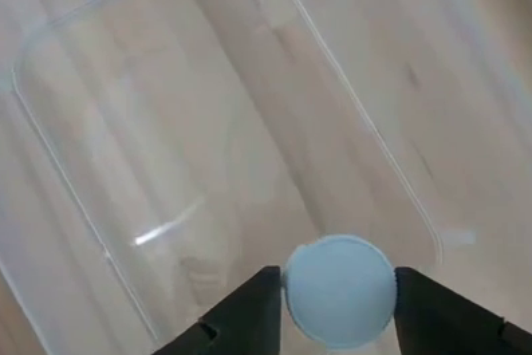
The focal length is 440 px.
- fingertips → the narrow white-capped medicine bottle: 0.01 meters
